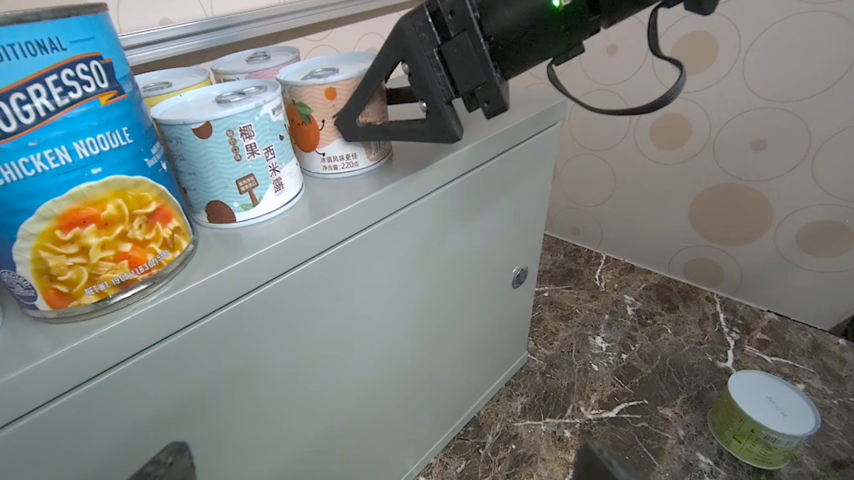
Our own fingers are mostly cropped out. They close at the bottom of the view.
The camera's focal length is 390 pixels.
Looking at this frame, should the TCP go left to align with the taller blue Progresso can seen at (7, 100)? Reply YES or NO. YES
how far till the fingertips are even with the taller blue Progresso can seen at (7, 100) 3.1in
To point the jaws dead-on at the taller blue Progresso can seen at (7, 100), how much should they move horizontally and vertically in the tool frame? 5.0in to the left, 2.7in up
